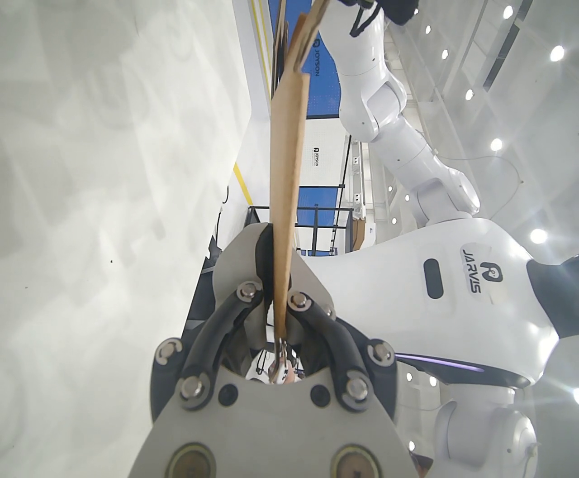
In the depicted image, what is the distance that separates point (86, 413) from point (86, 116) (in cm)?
26.3

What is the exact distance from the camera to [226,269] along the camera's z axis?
0.108 meters

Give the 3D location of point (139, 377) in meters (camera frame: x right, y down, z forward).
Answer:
(-0.164, 0.161, 0.248)

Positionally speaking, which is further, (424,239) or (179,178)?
(424,239)

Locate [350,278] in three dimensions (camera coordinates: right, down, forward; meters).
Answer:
(0.152, 0.075, 0.449)

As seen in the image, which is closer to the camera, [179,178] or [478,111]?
[179,178]

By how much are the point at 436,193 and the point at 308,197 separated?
3.594m

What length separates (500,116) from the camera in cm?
315.1

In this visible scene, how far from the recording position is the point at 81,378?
177mm

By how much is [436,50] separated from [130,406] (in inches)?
270.38

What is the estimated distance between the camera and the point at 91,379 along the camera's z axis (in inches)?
7.36

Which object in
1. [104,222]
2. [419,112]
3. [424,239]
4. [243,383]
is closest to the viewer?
[243,383]

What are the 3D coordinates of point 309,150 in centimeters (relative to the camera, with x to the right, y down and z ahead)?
(53.8, -151.3, 354.7)

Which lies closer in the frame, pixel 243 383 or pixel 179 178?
pixel 243 383

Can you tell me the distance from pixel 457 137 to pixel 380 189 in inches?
67.10

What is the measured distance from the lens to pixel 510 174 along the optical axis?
10.179 feet

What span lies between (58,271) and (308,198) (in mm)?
4005

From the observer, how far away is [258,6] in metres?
2.129

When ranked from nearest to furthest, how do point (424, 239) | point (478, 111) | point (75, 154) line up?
point (75, 154) → point (424, 239) → point (478, 111)

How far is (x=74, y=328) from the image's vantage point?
17.3cm

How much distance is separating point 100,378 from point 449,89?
625.9cm

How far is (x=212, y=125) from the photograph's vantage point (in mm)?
399

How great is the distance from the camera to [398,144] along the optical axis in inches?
16.94
